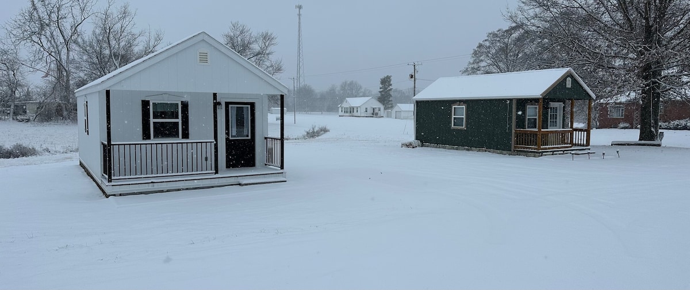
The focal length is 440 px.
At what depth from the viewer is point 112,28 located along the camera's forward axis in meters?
34.6

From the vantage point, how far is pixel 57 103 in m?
35.9

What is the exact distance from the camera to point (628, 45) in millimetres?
18938

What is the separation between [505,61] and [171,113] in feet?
114

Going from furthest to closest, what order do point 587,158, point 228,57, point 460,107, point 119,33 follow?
point 119,33 → point 460,107 → point 587,158 → point 228,57

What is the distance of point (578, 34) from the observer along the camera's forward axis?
2036 cm

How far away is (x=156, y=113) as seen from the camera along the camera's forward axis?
1059 cm

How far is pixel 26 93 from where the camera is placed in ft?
135

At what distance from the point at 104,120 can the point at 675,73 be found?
22.7 meters

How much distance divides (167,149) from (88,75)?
30.5 metres

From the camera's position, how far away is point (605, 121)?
39.0 meters

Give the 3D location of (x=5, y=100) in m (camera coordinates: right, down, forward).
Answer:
(-29.24, -3.81, 37.50)

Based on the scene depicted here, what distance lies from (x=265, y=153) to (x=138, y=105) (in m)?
3.53

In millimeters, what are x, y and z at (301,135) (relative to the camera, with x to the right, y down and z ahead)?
(-3614, -803, 35781)

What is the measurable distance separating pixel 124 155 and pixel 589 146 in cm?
1920

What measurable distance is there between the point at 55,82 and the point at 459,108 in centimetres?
3391

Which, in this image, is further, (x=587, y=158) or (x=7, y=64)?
(x=7, y=64)

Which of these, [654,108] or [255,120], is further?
[654,108]

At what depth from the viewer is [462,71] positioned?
4719 cm

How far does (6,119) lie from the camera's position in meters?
37.1

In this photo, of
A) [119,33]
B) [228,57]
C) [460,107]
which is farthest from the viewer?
[119,33]

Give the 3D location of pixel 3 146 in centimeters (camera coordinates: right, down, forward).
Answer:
(-1682, 8, 2142)

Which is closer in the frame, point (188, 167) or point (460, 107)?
point (188, 167)
